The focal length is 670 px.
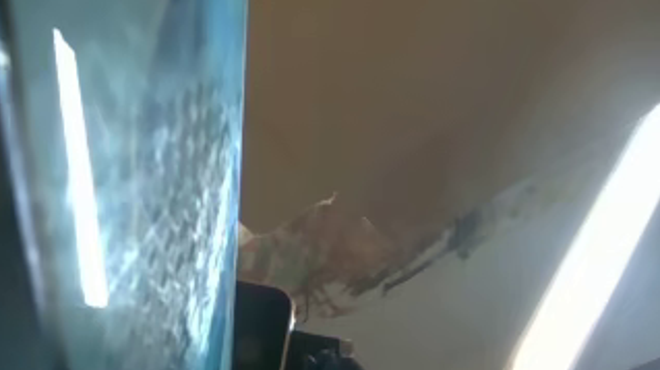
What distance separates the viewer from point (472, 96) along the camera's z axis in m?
0.95

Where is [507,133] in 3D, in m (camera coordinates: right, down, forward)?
(0.241, -0.073, 0.983)

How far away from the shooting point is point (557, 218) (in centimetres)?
316.3

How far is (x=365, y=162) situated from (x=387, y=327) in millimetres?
2444

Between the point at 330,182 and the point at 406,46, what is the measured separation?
23.5 centimetres

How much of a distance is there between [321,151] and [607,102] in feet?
1.26

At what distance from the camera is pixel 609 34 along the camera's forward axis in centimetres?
90.4

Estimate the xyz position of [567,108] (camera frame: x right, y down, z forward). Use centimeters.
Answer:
(31.3, -10.5, 96.3)

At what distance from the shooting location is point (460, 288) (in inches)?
128.10

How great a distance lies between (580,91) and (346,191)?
1.117 ft

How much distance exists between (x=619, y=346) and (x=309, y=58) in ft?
8.07

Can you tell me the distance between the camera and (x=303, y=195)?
102.7 cm

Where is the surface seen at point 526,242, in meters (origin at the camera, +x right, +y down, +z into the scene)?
(0.851, 0.252, 3.191)

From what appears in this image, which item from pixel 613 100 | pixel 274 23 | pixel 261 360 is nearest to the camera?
pixel 261 360

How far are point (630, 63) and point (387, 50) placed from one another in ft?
1.01

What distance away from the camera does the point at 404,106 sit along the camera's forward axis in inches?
37.40

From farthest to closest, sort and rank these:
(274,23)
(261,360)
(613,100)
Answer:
(613,100), (274,23), (261,360)

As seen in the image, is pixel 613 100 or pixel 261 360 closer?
pixel 261 360

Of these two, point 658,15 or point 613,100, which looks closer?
point 658,15

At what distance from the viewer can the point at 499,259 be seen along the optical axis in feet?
10.56

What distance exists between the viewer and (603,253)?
262.0 centimetres

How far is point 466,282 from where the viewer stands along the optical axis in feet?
10.66
